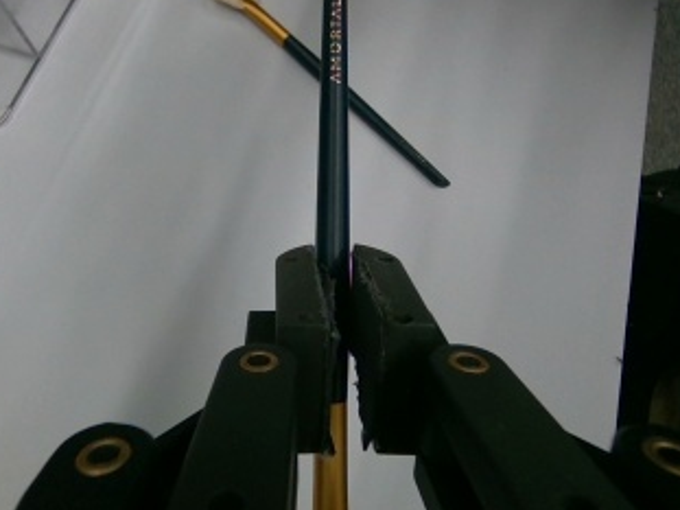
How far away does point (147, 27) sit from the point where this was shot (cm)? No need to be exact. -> Its depth is about 24 cm.
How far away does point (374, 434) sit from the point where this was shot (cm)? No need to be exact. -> Its depth is about 8 cm.
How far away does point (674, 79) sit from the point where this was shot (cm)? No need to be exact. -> Its depth is about 101 cm.
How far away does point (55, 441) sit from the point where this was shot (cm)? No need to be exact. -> Its depth is about 18 cm.
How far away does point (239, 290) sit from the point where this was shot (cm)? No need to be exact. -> Its depth is about 21 cm.
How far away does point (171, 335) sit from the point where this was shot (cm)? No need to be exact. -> Its depth is about 20 cm.
